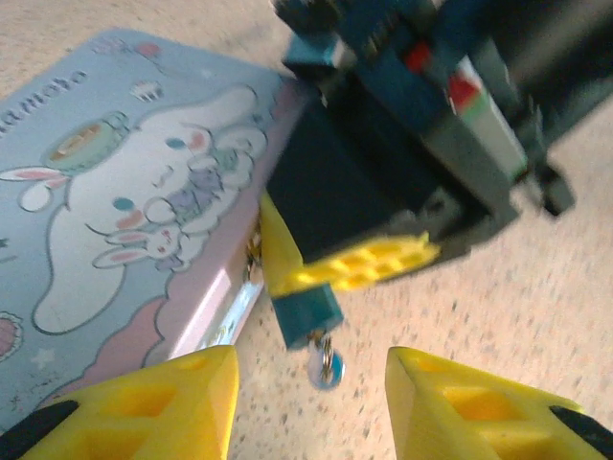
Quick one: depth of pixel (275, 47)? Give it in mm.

Roughly 339 mm from the viewpoint.

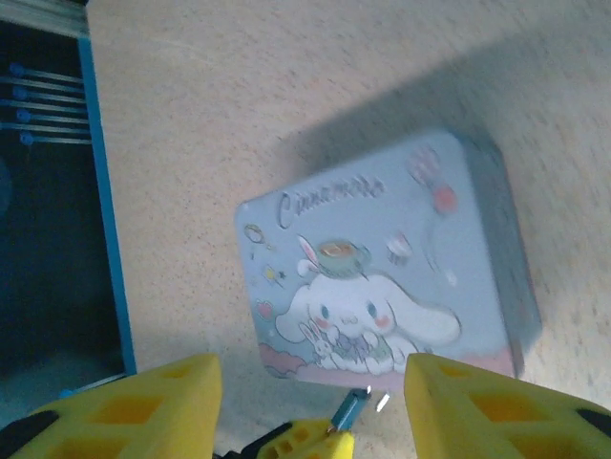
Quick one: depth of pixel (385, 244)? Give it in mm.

Roughly 197 mm from the viewpoint.

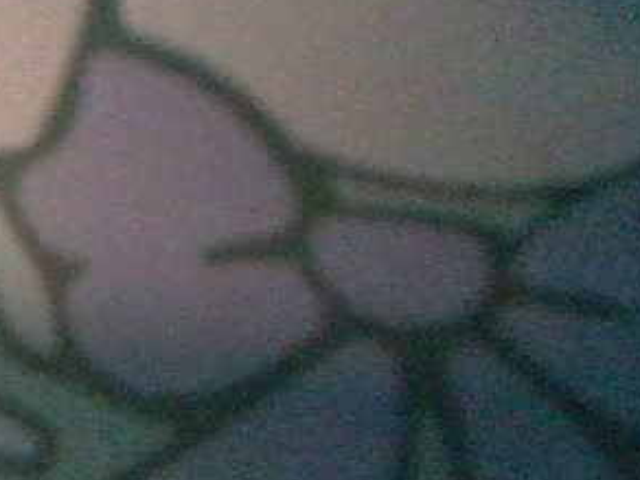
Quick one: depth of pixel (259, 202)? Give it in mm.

Roughly 25 mm from the viewpoint.

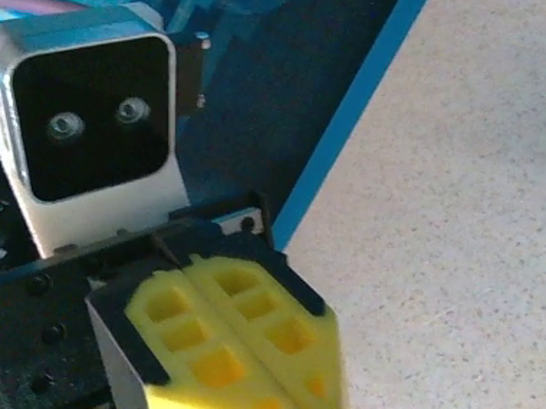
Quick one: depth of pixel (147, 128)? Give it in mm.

Roughly 159 mm from the viewpoint.

